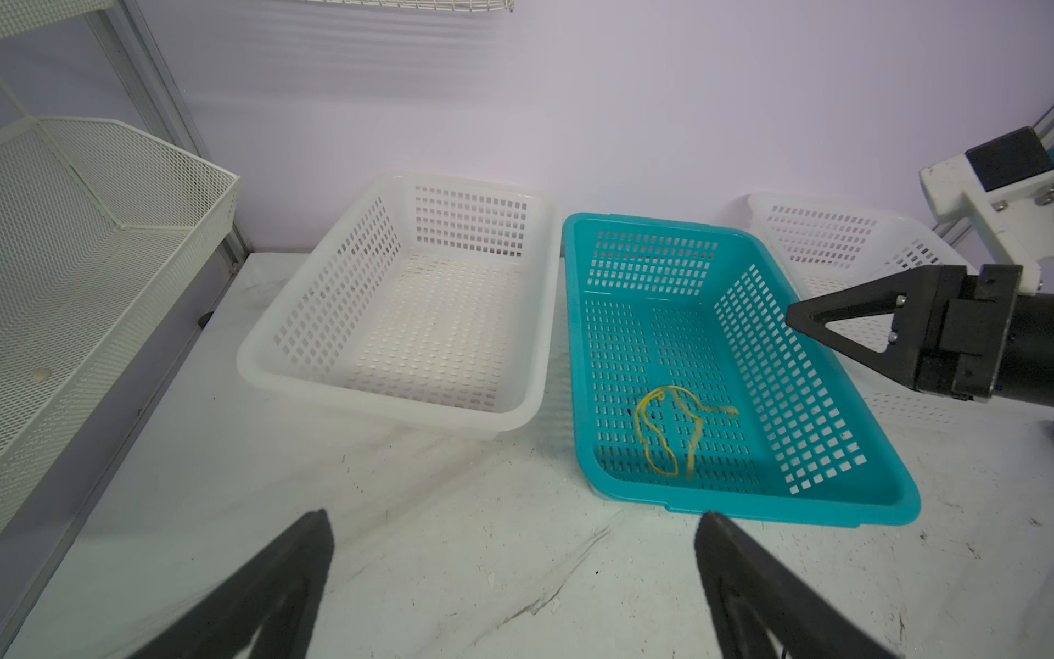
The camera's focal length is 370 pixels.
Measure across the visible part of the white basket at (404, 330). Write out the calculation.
Real span ≈ 26.2 cm
Opposite edges: (292, 278), (551, 321)
Span in pixels = √((551 - 292)² + (321 - 278)²) = 263 px
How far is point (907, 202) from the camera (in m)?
0.61
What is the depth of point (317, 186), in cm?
53.5
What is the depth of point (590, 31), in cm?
42.5
